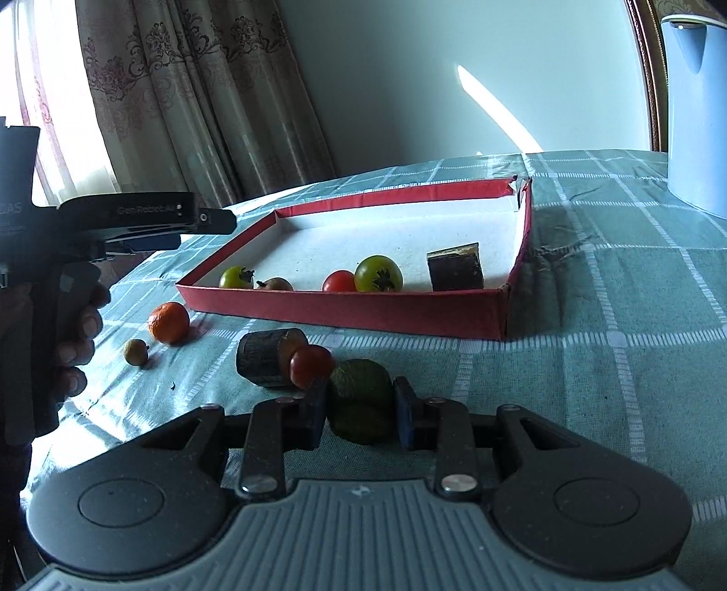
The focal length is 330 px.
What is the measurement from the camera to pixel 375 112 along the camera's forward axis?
1116 mm

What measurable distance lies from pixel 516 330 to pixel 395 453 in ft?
0.334

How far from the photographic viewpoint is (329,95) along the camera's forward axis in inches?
46.04

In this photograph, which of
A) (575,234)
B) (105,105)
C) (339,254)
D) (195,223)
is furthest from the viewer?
(105,105)

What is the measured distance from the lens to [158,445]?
6.8cm

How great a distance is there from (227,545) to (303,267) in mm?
306

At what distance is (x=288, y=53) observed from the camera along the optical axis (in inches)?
43.37

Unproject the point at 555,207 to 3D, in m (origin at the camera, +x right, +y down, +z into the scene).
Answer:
(0.202, -0.098, 0.298)

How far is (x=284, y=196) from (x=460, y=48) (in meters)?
0.741

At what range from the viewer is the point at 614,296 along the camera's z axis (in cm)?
17.4

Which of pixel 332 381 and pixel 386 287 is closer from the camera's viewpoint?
pixel 332 381

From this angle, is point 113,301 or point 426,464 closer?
point 426,464

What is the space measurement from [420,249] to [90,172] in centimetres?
104.7

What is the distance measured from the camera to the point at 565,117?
74.2cm

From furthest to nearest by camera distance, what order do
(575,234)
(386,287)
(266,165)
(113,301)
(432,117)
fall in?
(266,165)
(432,117)
(113,301)
(575,234)
(386,287)

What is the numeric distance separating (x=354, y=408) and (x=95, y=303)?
18.7 cm

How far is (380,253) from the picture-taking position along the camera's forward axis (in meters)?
0.315

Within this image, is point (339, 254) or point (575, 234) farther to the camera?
point (339, 254)

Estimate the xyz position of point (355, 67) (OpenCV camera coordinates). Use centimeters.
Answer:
(-1.5, -86.8, 103.9)

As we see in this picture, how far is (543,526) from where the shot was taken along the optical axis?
0.134ft

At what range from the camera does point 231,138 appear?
101.0cm

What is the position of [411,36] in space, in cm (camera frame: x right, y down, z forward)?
(17.3, -87.3, 85.4)

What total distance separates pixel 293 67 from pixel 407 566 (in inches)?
59.55
